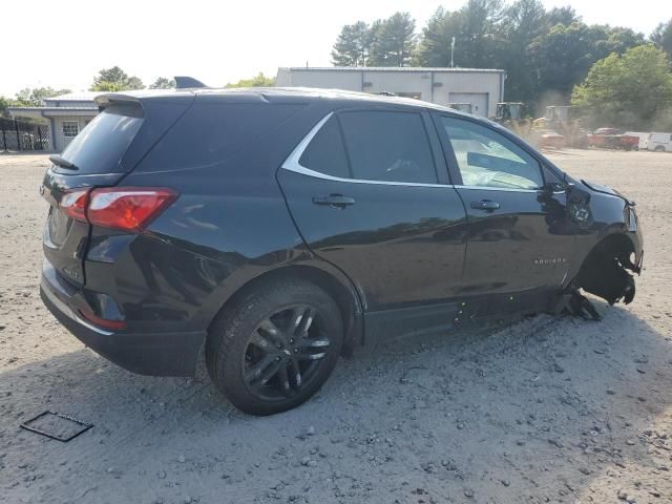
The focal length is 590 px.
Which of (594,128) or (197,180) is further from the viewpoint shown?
(594,128)

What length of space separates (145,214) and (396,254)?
1526 mm

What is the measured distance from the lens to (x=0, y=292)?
5.59 metres

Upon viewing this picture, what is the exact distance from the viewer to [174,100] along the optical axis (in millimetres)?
3312

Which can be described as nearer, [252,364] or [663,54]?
[252,364]

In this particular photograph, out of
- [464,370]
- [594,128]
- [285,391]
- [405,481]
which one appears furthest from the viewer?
[594,128]

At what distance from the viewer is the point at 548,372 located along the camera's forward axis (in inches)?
164

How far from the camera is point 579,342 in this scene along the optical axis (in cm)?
467

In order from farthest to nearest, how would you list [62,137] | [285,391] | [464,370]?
[62,137], [464,370], [285,391]

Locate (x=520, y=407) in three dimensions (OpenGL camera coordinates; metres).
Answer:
(1.14, -0.96, -3.66)

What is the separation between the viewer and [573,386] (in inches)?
156

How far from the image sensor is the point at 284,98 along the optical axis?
11.7ft

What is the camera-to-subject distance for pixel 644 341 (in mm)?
4746

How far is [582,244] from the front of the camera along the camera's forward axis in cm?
472

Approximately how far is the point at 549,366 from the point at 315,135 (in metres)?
2.35

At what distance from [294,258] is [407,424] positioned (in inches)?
46.1

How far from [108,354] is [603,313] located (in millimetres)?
4262

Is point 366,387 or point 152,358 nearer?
point 152,358

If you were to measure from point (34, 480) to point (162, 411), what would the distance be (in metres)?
0.81

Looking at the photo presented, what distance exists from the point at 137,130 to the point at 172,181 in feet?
1.30

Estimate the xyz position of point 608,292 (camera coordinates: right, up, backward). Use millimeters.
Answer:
(2481, -368, -5406)

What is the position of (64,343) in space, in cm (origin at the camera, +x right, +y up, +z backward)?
(-204, -69, -446)

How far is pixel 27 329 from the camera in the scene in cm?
471
